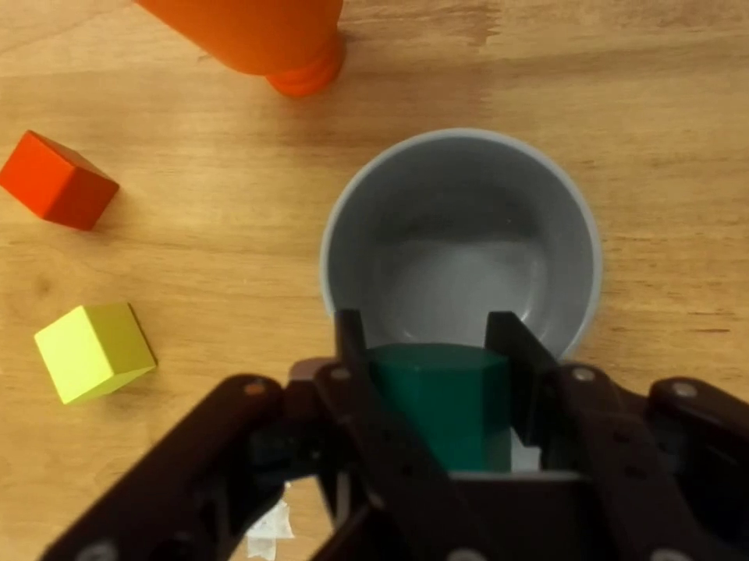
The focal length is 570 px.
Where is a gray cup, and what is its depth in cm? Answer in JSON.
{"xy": [462, 238], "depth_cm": 23.5}
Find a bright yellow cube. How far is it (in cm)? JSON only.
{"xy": [94, 347], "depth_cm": 24.1}
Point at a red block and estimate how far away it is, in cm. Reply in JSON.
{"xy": [59, 185], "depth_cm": 24.6}
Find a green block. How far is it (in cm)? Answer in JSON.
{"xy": [441, 382], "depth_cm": 13.6}
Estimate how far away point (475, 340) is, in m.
0.231
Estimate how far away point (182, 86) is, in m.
0.273
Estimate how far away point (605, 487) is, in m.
0.084
